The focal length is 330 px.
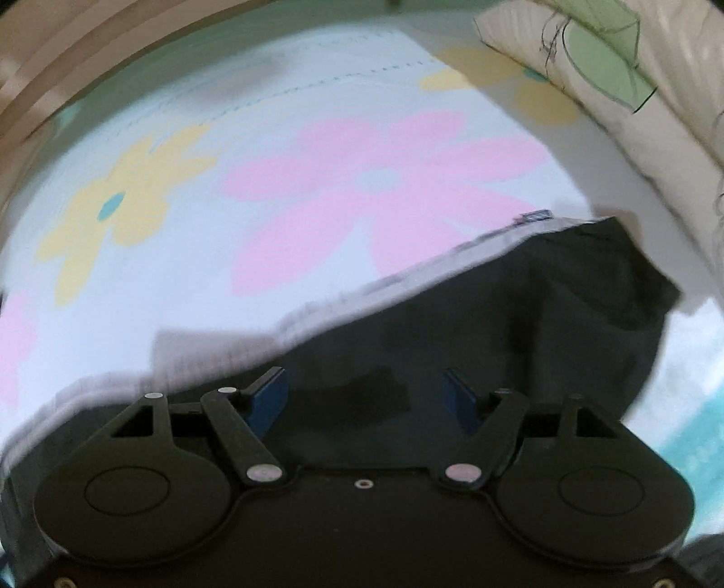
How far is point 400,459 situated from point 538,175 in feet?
0.802

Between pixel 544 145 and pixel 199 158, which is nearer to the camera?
pixel 544 145

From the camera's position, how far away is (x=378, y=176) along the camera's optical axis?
0.267 meters

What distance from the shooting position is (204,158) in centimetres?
31.2

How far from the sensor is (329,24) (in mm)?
441

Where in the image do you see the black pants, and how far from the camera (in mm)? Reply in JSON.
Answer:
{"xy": [520, 326], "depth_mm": 181}

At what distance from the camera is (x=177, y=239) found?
10.56 inches

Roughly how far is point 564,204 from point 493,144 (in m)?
0.085

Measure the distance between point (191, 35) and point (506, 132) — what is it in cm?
78.7

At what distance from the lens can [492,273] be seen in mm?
197

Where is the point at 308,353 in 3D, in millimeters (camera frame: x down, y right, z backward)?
(31, -36, -191)

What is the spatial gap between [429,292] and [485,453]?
140 millimetres

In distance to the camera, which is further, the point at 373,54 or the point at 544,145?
the point at 373,54

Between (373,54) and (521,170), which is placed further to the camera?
(373,54)

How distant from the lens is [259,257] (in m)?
0.247

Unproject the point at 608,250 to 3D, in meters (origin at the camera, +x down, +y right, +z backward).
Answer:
(-0.033, 0.164, -0.190)

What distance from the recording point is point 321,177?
273 millimetres

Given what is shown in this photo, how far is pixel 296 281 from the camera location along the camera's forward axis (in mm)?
235
